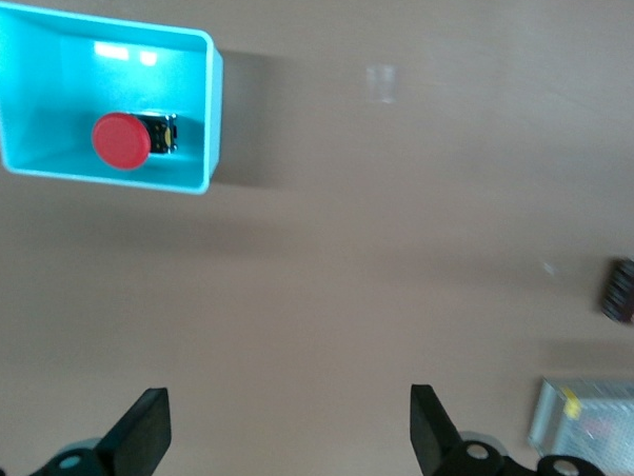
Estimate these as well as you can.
### How far does the camera sit from the spot at <352, 129> in cm? Just the number.
35.5

### Quick one: the spot at <143, 354> or the spot at <113, 94>, which is farther out from the camera?
spot at <143, 354>

### Under 75 centimeters from the camera, the spot at <608, 288>? Answer yes or no.
yes

### Quick one: depth of the spot at <116, 79> in cm? Just the number.
33.7

### What's the additional depth of the spot at <497, 411> compared with the spot at <520, 175> in cm? Just the number.
9.2

### How far is the spot at <608, 288> from the spot at <143, 354> in cm? Just the number.
48.5

### What's the spatial distance between the spot at <352, 129> and the spot at <520, 175> in cm? Just the number.
16.1

